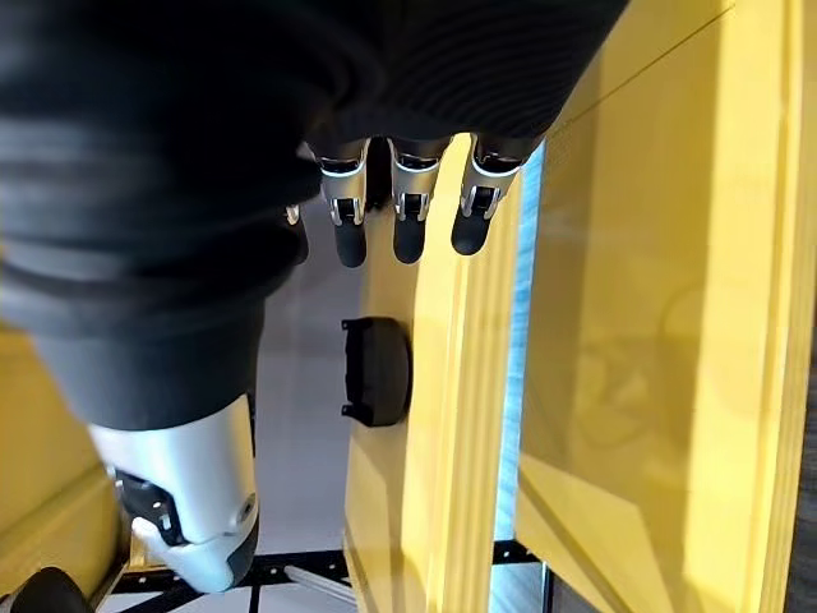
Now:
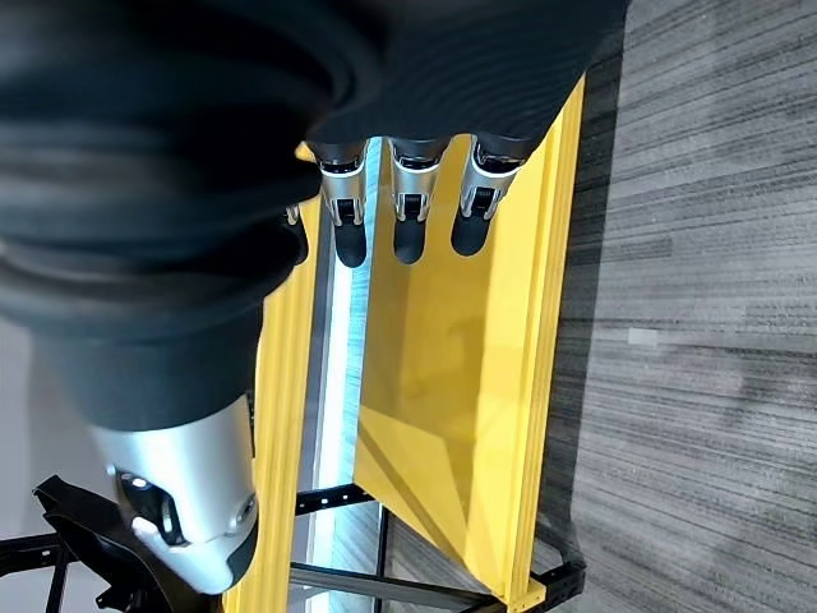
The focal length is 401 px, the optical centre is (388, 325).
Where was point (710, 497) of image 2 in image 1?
out of view
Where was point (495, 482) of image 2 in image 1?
[719, 570]
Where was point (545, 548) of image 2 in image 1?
out of view
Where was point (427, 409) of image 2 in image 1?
[611, 466]
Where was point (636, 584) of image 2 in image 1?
out of view
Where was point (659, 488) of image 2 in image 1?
out of view
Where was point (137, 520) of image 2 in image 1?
on the gripper
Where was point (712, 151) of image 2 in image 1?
out of view
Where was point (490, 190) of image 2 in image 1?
on the gripper
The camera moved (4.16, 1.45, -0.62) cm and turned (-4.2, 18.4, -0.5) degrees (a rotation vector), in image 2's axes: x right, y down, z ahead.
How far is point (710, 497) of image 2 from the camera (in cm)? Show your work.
Same point in image 1: out of view, so can't triangulate
Estimated depth ~ 40.4 cm
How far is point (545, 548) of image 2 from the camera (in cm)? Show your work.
Same point in image 1: out of view, so can't triangulate
Estimated depth ~ 54.9 cm
